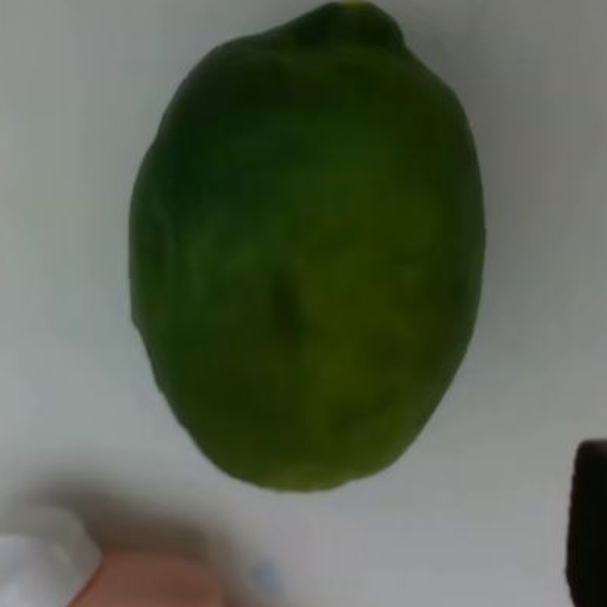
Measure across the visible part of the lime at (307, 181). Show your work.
Real size ≈ 9.2 cm
Endpoints: (307, 13), (307, 491)
Size in the image = 491 - 13 = 478 px
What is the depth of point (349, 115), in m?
0.165
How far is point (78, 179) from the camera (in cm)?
21.7
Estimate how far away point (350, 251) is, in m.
0.160
